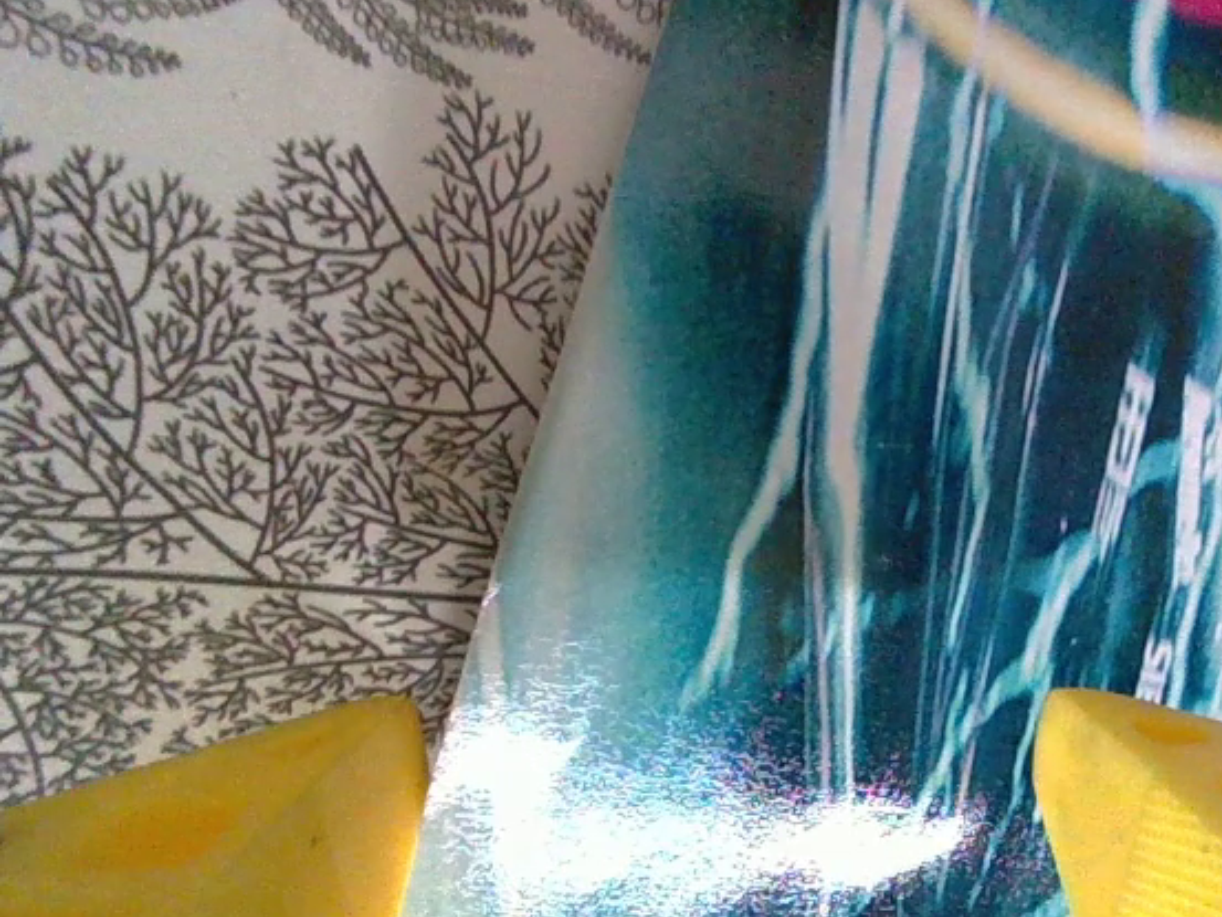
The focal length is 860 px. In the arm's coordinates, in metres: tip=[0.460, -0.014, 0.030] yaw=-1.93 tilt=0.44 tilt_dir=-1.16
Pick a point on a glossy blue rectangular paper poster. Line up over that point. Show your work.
Glossy blue rectangular paper poster: pixel (984, 383)
Where the gripper would land: (702, 690)
Gap right in the image ≈ 0.038 m
Gap up in the image ≈ 0.036 m
Image right, in the arm's axes = (cos(yaw), sin(yaw)) = (cos(-1.93), sin(-1.93)) = (-0.352, -0.936)
Image up, in the arm's axes = (-sin(yaw), cos(yaw)) = (0.936, -0.352)
Move = gap right * image right + gap up * image up = 0.038 * (-0.352, -0.936) + 0.036 * (0.936, -0.352) = (0.020, -0.048) m
Target = tip + move = (0.460, -0.014) + (0.020, -0.048) = (0.480, -0.062) m
Distance to move = sqrt(0.020^2 + (-0.048)^2) = 0.052 m
Lined up before the move (within 0.02 m)? 0.052 >= 0.02, so no
